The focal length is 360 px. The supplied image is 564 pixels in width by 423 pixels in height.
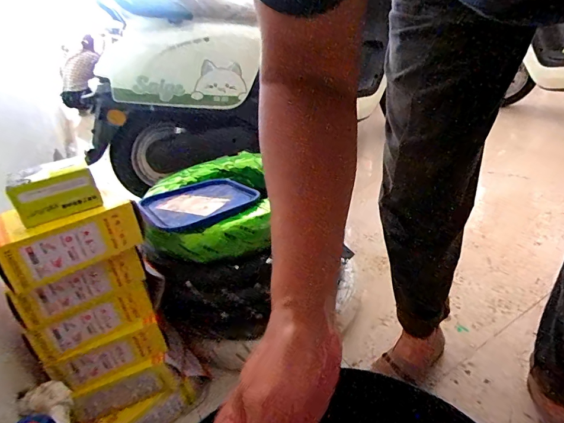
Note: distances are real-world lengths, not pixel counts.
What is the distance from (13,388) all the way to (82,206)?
272mm

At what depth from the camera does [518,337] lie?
749 millimetres

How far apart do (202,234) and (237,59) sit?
89.4 cm

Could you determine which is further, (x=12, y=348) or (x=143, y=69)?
(x=143, y=69)

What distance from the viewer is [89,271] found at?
600 millimetres

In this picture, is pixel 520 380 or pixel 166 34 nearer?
pixel 520 380

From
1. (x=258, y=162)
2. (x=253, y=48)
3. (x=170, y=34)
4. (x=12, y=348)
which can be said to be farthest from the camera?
(x=253, y=48)

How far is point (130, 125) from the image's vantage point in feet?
4.29

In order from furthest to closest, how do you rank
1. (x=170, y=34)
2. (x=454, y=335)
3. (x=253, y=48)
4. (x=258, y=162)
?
1. (x=253, y=48)
2. (x=170, y=34)
3. (x=258, y=162)
4. (x=454, y=335)

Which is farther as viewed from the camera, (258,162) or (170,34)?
(170,34)

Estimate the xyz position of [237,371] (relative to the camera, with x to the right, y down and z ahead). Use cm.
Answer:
(-8.7, 32.3, 74.1)

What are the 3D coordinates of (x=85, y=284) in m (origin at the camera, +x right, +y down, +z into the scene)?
(-0.309, 0.115, 0.605)

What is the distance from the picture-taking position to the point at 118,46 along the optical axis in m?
1.29

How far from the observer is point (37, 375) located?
0.59 m

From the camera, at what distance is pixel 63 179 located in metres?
0.56

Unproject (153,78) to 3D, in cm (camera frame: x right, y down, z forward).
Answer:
(-41.7, -43.9, 123.6)

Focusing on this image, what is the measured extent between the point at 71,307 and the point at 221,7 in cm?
109.0

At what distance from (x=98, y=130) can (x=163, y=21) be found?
17.20 inches

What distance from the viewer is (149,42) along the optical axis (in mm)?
1228

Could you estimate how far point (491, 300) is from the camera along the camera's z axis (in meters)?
0.85

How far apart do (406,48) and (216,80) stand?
0.97 meters

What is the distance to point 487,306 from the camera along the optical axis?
0.84 meters

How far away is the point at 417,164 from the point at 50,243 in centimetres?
53.2
